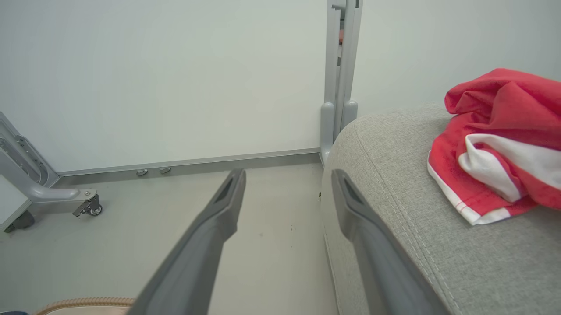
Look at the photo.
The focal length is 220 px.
Looking through the camera, the spot at (398, 207) is about 20.0 cm away.
Seen from the camera, the spot at (327, 150) lies at a depth of 66.2 cm.
The distance from the camera to the spot at (372, 183) is 23.9 cm.
A string stretched from the spot at (297, 185) to the spot at (372, 183) would measure 43.8 cm.
Measured from the camera, the spot at (219, 228) is 7.9 cm away.
When the spot at (465, 241) and the spot at (297, 185) are compared by camera distance, the farther is the spot at (297, 185).
Taking depth into account, the spot at (465, 241) and the spot at (219, 228) are 17.8 cm apart.
Measured from the camera, the spot at (260, 237) is 53.5 cm away.
